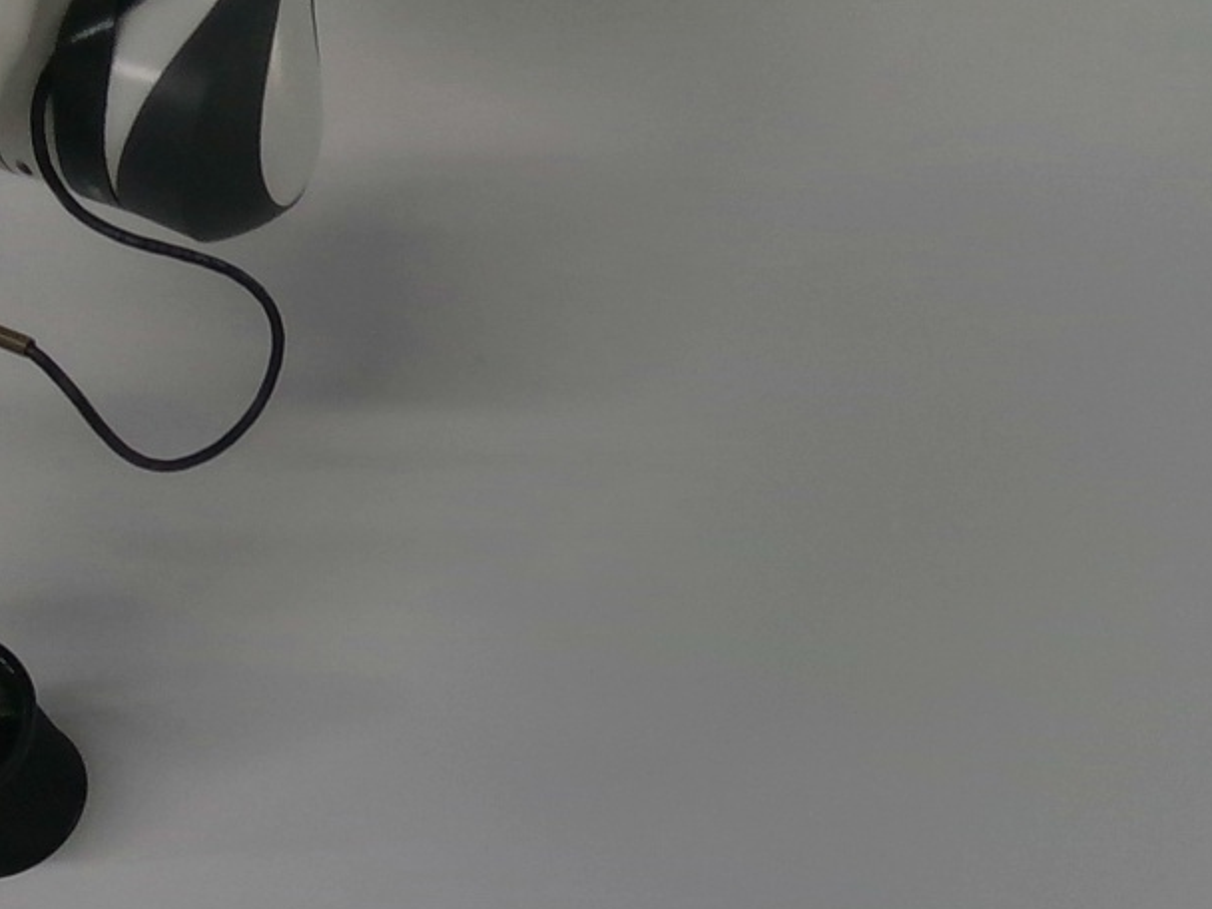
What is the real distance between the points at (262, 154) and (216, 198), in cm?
2.6
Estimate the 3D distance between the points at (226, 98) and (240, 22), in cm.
3.0
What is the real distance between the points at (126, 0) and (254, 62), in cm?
5.5
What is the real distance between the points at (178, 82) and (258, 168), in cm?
4.4
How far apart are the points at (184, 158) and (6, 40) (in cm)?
7.6
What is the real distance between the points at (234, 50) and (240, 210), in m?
0.065
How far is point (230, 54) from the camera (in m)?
0.688
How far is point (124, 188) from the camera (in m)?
0.719
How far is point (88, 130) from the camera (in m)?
0.699
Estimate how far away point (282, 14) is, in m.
0.704
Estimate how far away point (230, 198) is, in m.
0.716
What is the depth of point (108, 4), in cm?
69.2
